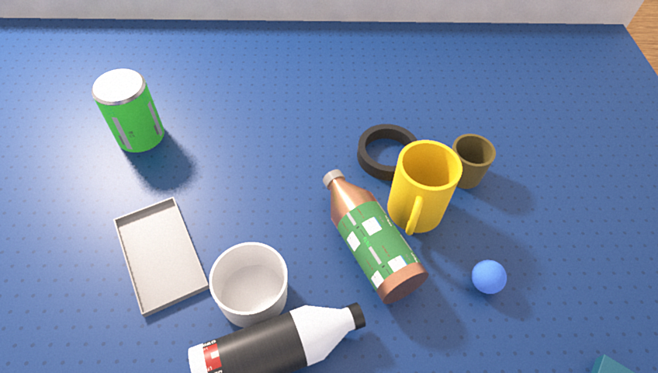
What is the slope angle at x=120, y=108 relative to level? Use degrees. Approx. 89 degrees.
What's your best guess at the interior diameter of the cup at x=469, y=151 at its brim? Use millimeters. Approx. 53 mm.
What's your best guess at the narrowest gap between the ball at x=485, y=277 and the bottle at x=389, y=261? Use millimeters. Approx. 62 mm.
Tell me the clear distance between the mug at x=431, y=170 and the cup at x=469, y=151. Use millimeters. Approx. 34 mm.
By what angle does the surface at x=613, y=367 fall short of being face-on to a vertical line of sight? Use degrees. Approx. 0 degrees.
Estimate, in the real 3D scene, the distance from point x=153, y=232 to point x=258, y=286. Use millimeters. Approx. 172 mm.
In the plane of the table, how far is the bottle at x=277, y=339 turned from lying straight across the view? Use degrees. Approx. 22 degrees.
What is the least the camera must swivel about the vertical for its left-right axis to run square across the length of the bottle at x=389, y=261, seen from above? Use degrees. Approx. 31 degrees.
